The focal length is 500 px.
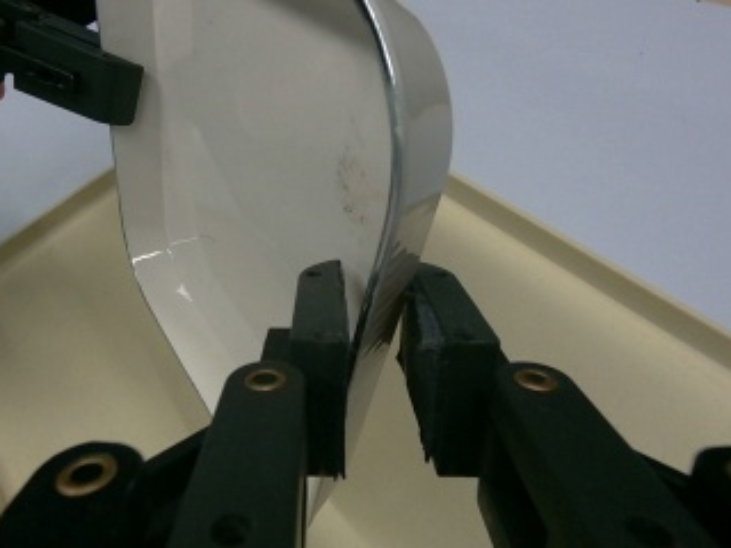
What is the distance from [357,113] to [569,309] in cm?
16.0

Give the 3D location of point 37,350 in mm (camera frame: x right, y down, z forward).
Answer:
(-174, 41, 251)

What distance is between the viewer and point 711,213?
0.811 ft

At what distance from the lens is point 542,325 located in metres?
0.22

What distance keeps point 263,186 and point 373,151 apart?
2.43 inches

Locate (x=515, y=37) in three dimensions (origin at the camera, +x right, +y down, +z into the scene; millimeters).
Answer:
(102, -162, 347)

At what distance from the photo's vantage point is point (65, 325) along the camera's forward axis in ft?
0.84

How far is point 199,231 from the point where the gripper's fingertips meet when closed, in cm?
10.4

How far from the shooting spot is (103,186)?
304 millimetres

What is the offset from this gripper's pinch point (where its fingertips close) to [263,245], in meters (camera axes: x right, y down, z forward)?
(-0.034, -0.016, 0.049)

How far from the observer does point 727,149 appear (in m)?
0.27

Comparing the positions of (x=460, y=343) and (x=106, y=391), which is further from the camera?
(x=106, y=391)

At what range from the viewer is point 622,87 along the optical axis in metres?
0.30

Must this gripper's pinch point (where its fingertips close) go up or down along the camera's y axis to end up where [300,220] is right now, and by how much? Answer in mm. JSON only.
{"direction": "up", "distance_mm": 21}

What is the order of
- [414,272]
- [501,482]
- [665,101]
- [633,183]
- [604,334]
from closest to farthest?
[501,482], [414,272], [604,334], [633,183], [665,101]

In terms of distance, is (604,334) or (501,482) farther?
(604,334)

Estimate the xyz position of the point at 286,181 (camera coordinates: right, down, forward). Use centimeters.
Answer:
(-2.2, -2.6, 13.9)

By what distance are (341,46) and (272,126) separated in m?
0.04

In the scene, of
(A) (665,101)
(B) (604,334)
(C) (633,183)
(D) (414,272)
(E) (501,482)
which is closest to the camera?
(E) (501,482)

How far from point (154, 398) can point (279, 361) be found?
0.18m

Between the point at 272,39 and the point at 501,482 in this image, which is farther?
the point at 272,39

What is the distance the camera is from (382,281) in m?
0.08

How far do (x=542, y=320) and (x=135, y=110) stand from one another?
188mm

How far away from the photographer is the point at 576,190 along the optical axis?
265 millimetres

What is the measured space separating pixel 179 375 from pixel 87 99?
0.13m

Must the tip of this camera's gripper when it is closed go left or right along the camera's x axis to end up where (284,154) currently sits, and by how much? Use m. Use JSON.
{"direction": "left", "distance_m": 0.023}

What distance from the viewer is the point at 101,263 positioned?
0.28m
